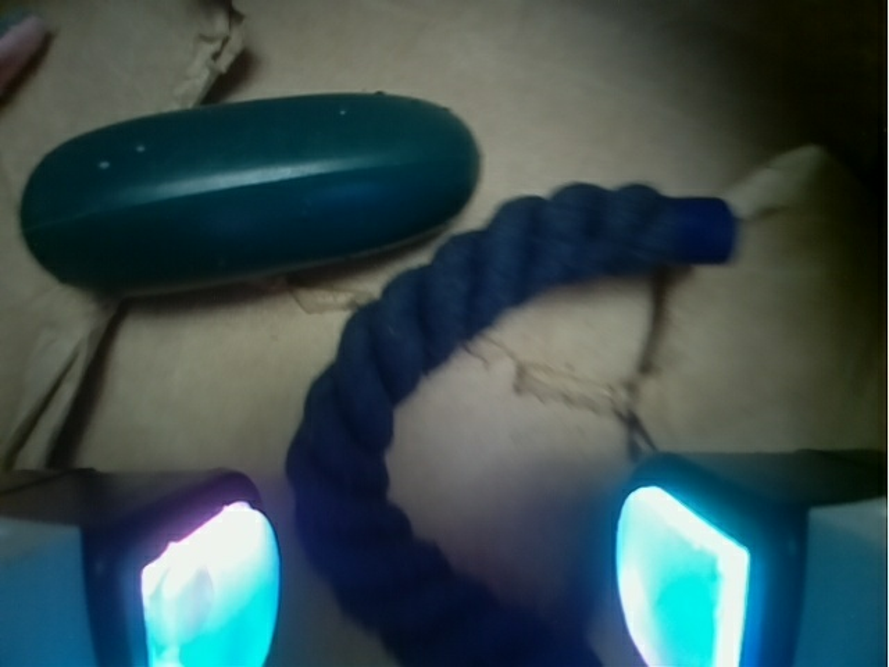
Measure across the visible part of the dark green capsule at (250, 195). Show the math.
Physical span ≈ 2.5 cm
Endpoints: (235, 103), (263, 273)
Span in the image = √((263 - 235)² + (273 - 103)²) = 172 px
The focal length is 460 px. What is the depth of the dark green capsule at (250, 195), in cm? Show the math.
Distance from the camera = focal length × physical span / span in the image = 460 × 2.5 / 172 = 6.7 cm
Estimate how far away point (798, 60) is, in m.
0.089
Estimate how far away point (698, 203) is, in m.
0.074
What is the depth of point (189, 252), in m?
0.063
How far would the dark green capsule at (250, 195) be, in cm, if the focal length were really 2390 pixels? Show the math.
Distance from the camera = focal length × physical span / span in the image = 2390 × 2.5 / 172 = 34.7 cm
